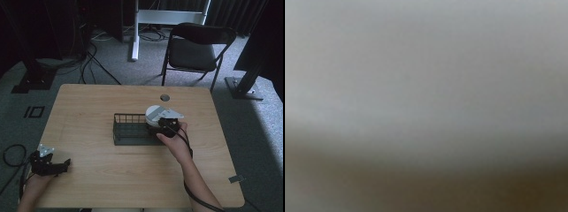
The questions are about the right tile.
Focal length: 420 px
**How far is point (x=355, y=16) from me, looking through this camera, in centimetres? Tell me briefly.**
Point (x=355, y=16) appears at a camera distance of 4.7 centimetres.

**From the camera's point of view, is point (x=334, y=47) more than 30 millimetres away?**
Yes.

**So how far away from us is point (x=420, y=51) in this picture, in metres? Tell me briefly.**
From the lens, point (x=420, y=51) is about 0.046 metres away.

